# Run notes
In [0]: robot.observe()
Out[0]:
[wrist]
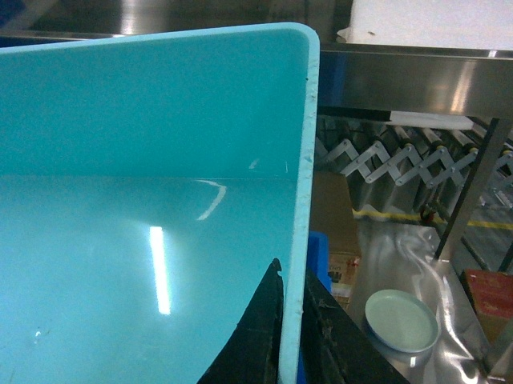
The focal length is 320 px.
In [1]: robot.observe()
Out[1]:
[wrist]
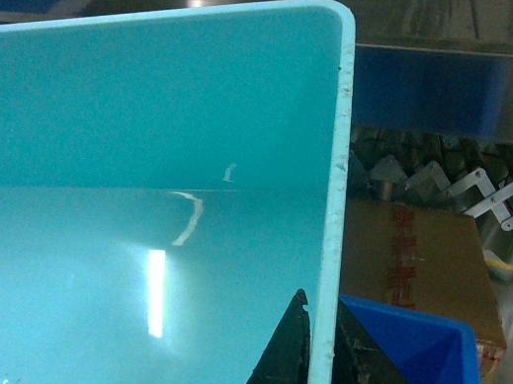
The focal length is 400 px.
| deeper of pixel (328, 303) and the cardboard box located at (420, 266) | the cardboard box located at (420, 266) |
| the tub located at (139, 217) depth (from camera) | 8.2 inches |
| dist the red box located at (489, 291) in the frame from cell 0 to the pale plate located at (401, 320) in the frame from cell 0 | 15.7 inches |
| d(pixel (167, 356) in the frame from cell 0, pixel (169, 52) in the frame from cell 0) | 5.5 inches |
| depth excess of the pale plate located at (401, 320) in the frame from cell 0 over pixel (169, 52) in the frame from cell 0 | 29.4 inches |
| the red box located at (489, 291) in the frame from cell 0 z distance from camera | 40.6 inches |
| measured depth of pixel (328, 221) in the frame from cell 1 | 3.3 inches |
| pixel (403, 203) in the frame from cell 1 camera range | 41.6 inches |
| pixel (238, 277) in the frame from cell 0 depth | 6.6 inches |
